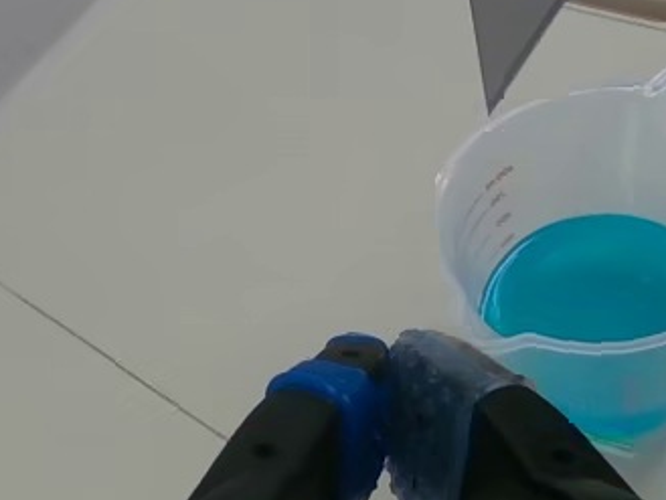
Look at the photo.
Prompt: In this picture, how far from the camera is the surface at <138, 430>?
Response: The camera is 32.5 cm from the surface at <138, 430>.

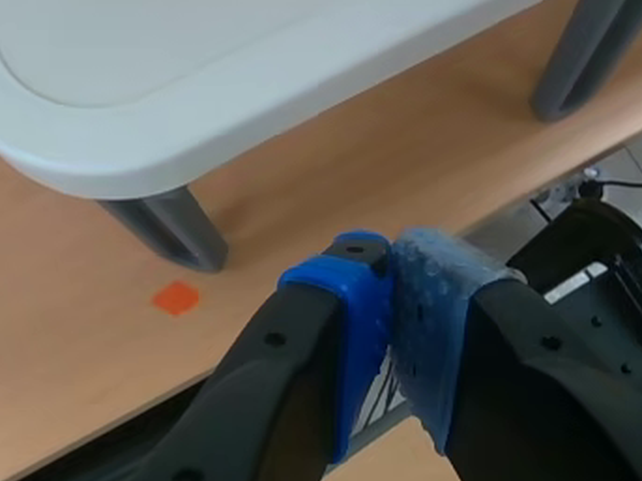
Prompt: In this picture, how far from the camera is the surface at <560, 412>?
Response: The camera is 8.1 cm from the surface at <560, 412>.

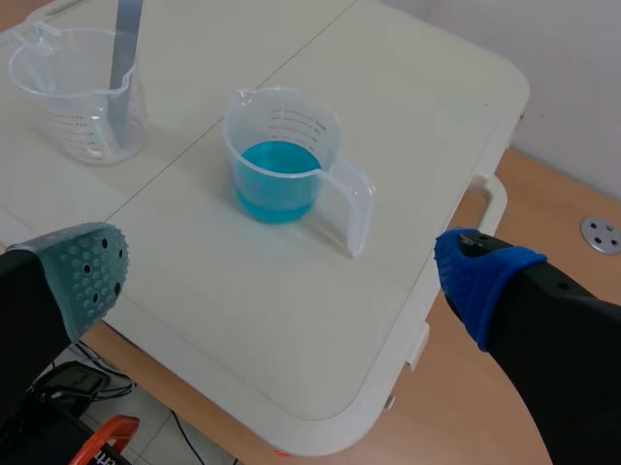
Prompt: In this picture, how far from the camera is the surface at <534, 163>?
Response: The camera is 77.0 cm from the surface at <534, 163>.

